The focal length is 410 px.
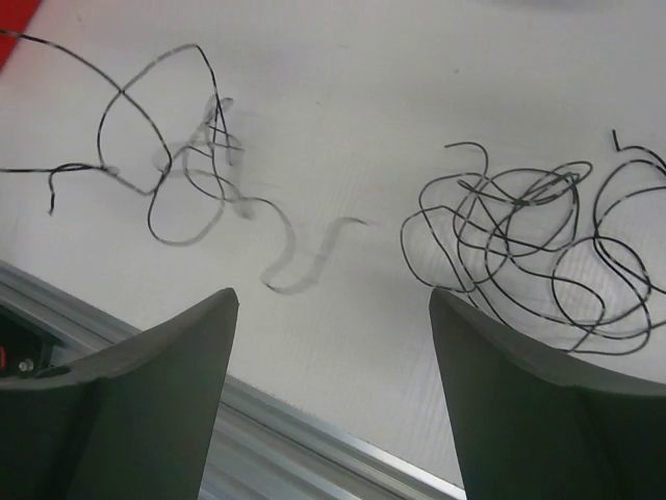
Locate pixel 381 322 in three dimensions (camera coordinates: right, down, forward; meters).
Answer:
(0.033, 0.046, 0.281)

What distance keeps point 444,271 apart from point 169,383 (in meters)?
0.206

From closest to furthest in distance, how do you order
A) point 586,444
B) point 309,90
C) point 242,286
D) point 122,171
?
1. point 586,444
2. point 309,90
3. point 242,286
4. point 122,171

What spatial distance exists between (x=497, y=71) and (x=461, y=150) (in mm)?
52

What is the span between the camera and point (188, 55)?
1.143 ft

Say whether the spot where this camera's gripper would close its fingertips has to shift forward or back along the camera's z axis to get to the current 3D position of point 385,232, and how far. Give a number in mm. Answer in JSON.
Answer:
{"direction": "forward", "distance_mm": 130}

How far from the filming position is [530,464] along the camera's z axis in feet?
0.243

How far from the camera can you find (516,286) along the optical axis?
247mm

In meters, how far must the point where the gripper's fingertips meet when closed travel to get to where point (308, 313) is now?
0.157

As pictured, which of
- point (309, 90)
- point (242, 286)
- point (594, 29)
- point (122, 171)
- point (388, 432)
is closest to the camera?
point (594, 29)

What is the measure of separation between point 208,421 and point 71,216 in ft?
1.255

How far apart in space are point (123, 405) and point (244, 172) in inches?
10.74

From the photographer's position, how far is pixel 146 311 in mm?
370

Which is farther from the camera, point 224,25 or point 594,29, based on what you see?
point 224,25

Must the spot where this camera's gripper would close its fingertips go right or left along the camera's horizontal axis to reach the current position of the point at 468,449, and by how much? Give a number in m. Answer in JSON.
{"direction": "right", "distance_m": 0.038}

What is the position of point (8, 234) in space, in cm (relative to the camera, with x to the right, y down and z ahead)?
(-36.9, -2.3, 45.5)

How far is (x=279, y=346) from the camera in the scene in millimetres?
314

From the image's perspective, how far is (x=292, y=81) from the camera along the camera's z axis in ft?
1.011

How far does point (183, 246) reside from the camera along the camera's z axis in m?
0.351

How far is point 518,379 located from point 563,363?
1.2 cm

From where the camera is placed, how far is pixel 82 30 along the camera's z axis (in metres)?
0.403

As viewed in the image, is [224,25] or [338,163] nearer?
[338,163]

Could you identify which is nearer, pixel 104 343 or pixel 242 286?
pixel 242 286

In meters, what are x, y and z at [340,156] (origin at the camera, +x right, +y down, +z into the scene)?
(0.005, -0.071, 0.293)

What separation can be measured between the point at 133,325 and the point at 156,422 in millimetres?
328

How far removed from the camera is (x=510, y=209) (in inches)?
9.77

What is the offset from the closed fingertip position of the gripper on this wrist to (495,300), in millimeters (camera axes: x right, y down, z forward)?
(102, 11, 102)
